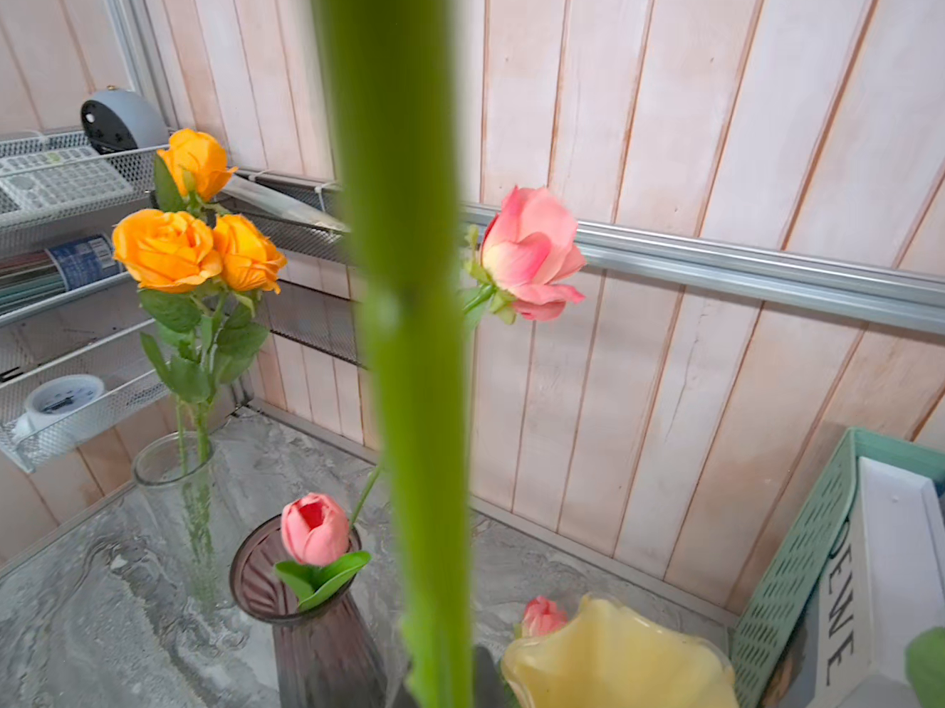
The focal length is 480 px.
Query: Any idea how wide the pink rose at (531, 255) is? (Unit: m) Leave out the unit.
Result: 0.056
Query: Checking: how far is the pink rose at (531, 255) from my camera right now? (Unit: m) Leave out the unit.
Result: 0.275
